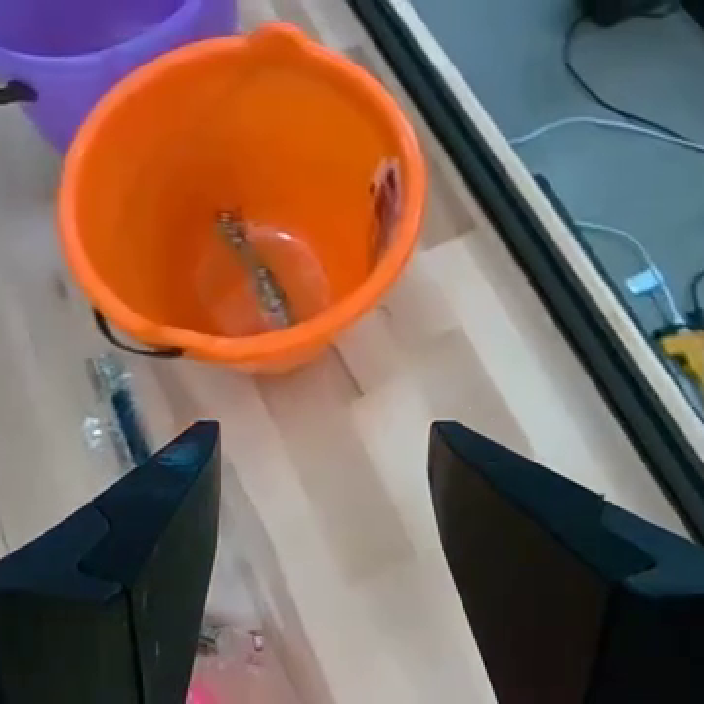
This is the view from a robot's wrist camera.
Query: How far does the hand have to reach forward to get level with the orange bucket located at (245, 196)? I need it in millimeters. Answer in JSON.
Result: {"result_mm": 302}
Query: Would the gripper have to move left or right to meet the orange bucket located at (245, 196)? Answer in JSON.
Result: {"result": "left"}
